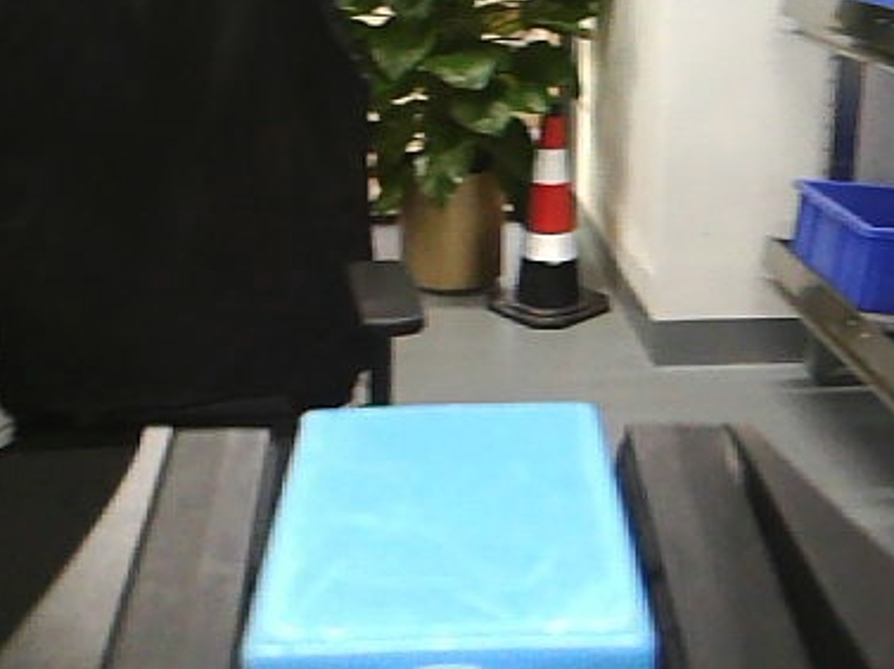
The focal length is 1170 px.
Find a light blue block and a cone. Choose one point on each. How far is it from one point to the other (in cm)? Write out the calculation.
Light blue block: pixel (451, 613), depth ≈ 8.3 cm
Cone: pixel (551, 297), depth ≈ 287.7 cm
Offset in the image plane ≈ 33.3 cm
Depth offset = 287.7 − 8.3 = 279.4 cm
Distance = √(offset in the image plane² + depth offset²) = √(33.3² + 279.4²) = 281.4 cm
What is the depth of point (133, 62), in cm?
152.2
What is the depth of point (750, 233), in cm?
254.9
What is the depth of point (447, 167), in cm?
279.3
